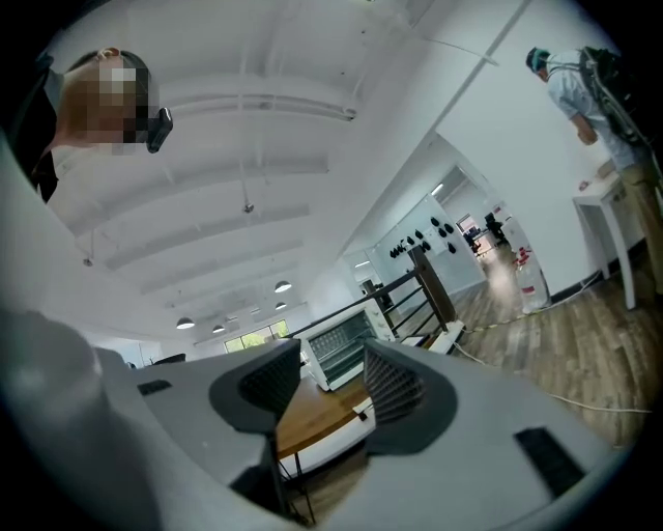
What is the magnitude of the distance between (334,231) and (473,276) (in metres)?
3.275

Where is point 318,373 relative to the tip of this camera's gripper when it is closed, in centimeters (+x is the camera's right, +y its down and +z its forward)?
(-4.2, 40.1, 44.7)

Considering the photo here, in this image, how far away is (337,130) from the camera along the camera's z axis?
2247 mm

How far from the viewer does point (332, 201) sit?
10.224 feet

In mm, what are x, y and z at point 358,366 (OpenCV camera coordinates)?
(127, 468, 616)

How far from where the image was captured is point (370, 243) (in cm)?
495.4

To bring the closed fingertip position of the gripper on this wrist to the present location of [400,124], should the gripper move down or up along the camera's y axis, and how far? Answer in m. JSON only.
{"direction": "up", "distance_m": 1.731}

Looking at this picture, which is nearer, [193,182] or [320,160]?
[193,182]

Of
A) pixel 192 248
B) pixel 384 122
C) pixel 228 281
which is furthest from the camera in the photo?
pixel 228 281

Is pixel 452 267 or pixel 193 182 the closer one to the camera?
pixel 193 182

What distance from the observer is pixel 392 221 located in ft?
13.355

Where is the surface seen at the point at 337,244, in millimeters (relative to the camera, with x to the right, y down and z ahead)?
(145, -396, 3424)

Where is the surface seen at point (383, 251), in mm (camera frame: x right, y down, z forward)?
(1652, -330, 4687)

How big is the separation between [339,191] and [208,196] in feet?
8.018

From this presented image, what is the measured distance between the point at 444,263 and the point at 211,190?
5.077 m

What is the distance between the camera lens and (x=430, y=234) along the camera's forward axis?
10.950 ft

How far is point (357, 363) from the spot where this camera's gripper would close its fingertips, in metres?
0.726

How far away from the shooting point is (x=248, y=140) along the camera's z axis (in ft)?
5.980

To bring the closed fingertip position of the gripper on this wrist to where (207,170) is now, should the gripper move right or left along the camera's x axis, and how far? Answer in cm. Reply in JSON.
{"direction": "left", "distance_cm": 194.8}

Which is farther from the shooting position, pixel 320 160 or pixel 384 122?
pixel 320 160

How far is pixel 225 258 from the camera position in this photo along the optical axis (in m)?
3.800

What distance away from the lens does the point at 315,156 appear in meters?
2.616

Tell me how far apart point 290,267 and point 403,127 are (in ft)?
17.143

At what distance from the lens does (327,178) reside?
301.3cm

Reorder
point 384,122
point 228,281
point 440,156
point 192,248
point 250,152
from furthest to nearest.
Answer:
1. point 228,281
2. point 192,248
3. point 440,156
4. point 250,152
5. point 384,122

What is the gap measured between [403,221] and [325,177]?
90.06 inches

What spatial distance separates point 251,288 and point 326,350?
18.945ft
